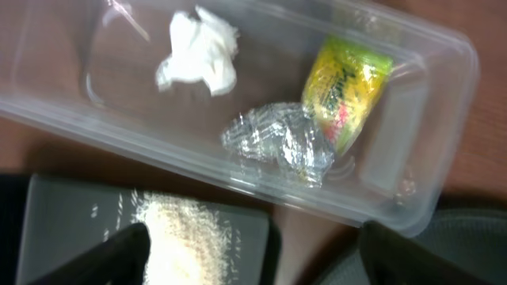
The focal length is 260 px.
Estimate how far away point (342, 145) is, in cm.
21.8
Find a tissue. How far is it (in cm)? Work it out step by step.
Position in the image: (203, 39)
Edges: (172, 48), (236, 53)
Size in the image = √((236 − 172)² + (53 − 48)²) = 64 px
Real size ≈ 5.6 cm
Depth = focal length × real size / size in the image = 260 × 5.6 / 64 = 22.8 cm
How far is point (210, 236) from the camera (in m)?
0.263
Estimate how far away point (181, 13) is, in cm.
21.5
